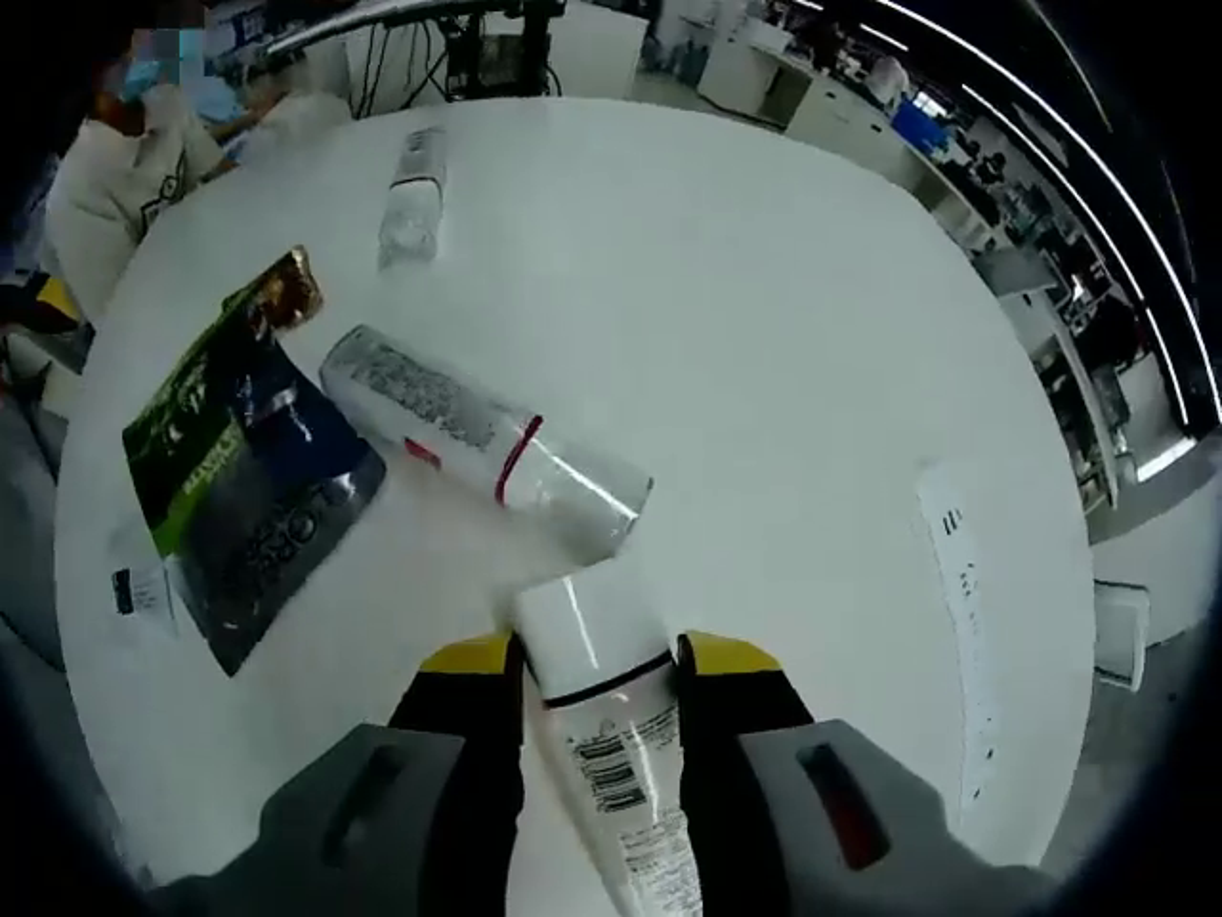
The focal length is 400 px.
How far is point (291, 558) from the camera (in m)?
0.113
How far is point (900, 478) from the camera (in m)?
0.184
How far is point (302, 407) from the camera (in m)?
0.131
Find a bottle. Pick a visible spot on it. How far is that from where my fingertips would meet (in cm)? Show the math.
Where the fingertips would meet: pixel (636, 624), depth: about 12.8 cm
Bottle: pixel (478, 438), depth: about 11.7 cm
Ahead = object depth - fingertip depth = 11.7 - 12.8 = -1.1 cm
Right of the fingertips: about -4.8 cm
Down from the fingertips: about -6.2 cm
Distance = sqrt(ahead^2 + right^2 + down^2) = sqrt((-1.1)^2 + (-4.8)^2 + (-6.2)^2) = 7.9 cm
